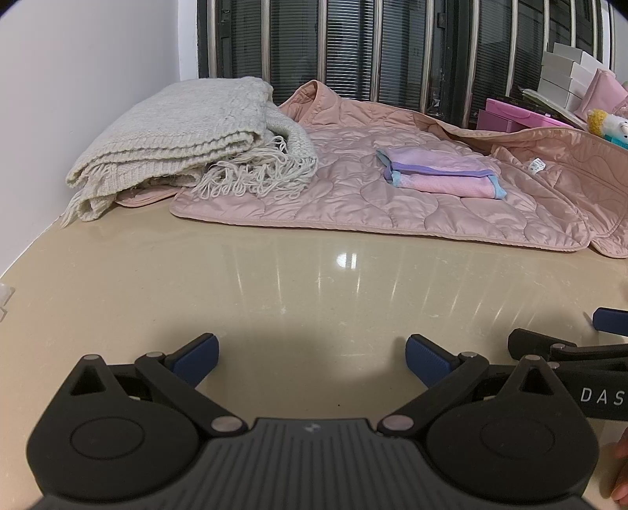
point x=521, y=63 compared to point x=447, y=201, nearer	Point x=447, y=201.
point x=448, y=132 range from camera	56.0 centimetres.
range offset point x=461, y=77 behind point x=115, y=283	39.8 centimetres.
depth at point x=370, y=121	64.3 centimetres.
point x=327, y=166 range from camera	36.7 centimetres.
